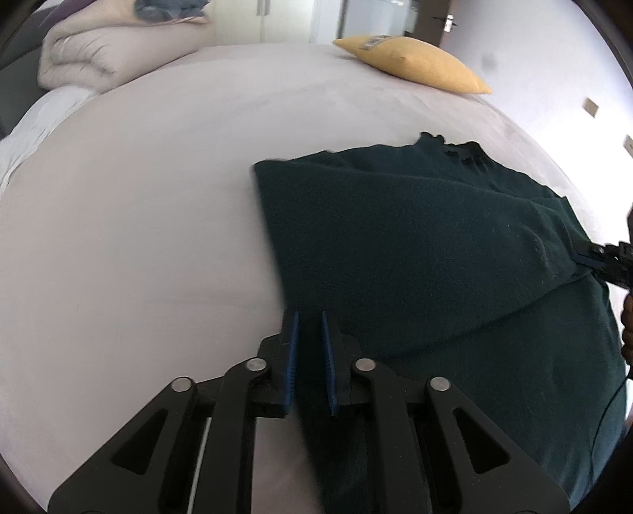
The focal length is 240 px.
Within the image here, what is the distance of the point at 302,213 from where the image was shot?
16.3 cm

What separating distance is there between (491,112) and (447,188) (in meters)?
0.730

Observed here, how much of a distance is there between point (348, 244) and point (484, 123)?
0.609 metres

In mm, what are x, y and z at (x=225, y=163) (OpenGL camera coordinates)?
(-74, 83, -199)

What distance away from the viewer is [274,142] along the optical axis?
0.229 m

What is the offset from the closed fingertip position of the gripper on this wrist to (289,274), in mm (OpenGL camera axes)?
(-11, 25, -9)

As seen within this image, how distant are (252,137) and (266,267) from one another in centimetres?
15.8

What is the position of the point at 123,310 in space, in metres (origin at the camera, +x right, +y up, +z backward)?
(-0.114, -0.033, -0.116)

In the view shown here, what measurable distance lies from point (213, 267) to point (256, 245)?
3.1 centimetres

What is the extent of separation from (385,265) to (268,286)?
0.070 m

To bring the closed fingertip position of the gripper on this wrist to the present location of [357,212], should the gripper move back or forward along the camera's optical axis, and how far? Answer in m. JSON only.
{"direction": "forward", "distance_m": 0.032}

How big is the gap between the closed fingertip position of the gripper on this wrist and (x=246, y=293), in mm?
39

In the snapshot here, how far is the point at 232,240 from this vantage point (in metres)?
0.156

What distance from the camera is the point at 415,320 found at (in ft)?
0.391

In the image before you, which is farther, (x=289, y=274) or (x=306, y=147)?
(x=306, y=147)

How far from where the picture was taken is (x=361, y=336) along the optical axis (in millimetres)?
114

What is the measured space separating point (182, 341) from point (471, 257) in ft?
0.632

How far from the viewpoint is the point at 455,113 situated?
41.3cm

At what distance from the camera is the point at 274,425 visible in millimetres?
96

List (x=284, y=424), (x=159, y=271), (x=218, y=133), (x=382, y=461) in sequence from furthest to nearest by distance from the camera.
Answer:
(x=218, y=133) → (x=159, y=271) → (x=284, y=424) → (x=382, y=461)

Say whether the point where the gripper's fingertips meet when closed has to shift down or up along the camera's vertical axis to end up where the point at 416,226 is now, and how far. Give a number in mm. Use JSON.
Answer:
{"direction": "up", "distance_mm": 56}

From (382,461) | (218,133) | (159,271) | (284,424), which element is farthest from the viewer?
(218,133)

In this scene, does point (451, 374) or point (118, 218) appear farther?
point (118, 218)

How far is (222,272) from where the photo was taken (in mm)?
142

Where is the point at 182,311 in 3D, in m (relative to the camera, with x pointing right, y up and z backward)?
(-0.071, -0.031, -0.122)

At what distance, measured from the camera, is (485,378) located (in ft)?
0.326
